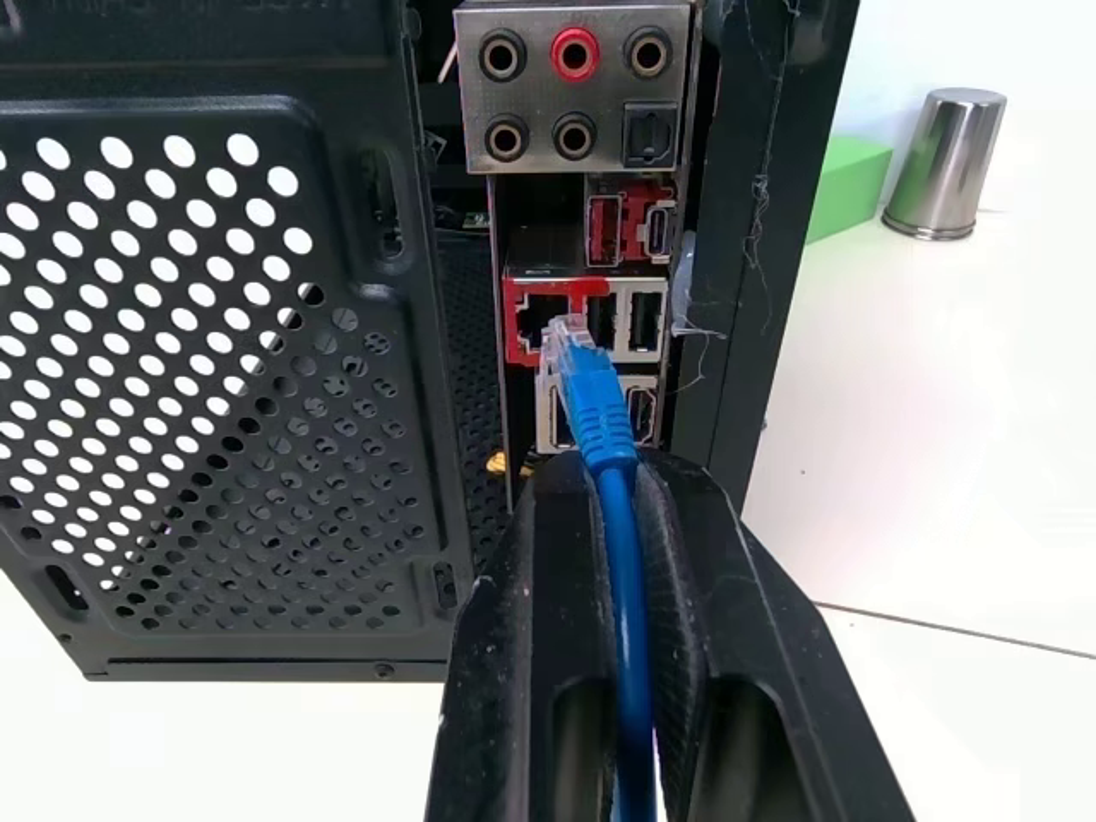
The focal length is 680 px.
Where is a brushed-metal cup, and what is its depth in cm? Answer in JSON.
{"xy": [941, 165], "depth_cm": 44.1}
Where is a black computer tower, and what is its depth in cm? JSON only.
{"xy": [223, 310], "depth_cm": 13.3}
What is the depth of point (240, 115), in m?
0.111
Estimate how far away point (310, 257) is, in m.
0.127
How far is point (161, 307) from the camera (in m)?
0.133
